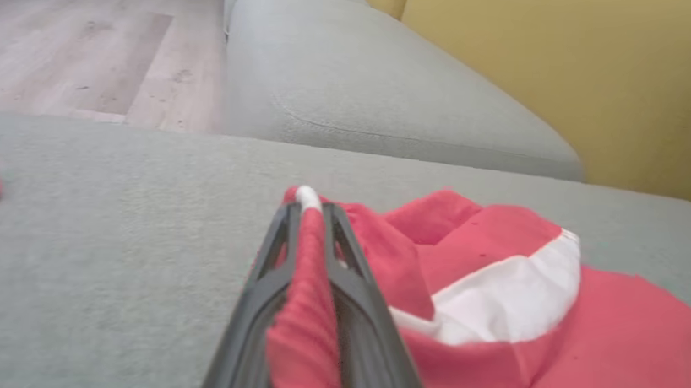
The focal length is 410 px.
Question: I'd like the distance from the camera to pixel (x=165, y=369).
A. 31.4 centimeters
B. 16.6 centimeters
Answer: B. 16.6 centimeters

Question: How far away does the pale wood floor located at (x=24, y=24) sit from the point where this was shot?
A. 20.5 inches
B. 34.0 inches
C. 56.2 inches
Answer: C. 56.2 inches

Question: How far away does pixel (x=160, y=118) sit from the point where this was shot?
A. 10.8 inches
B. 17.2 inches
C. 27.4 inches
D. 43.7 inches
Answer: D. 43.7 inches

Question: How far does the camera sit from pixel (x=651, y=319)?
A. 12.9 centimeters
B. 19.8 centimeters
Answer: B. 19.8 centimeters

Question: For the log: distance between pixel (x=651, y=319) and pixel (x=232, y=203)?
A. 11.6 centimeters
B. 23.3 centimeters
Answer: B. 23.3 centimeters

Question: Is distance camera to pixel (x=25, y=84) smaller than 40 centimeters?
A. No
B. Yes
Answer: A. No

